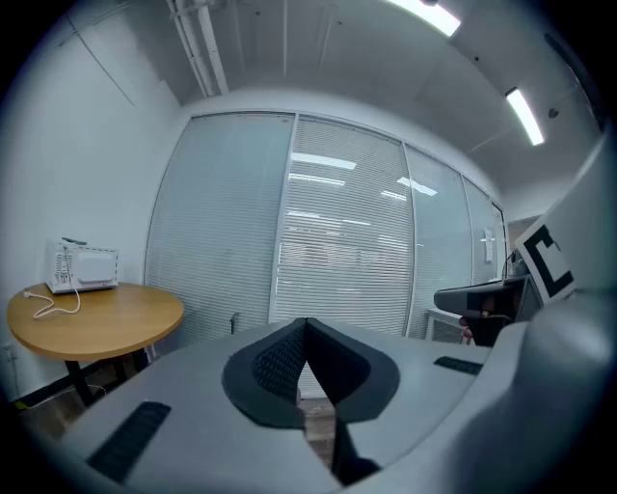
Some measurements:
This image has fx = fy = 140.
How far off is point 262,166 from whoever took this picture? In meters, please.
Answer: around 0.885 meters
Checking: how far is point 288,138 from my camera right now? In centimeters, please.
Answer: around 93.5 centimeters
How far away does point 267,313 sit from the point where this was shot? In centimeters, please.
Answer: around 78.6 centimeters
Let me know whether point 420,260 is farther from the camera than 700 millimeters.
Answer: yes
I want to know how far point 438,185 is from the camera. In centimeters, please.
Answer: around 106.0 centimeters
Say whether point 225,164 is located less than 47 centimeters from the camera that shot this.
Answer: no
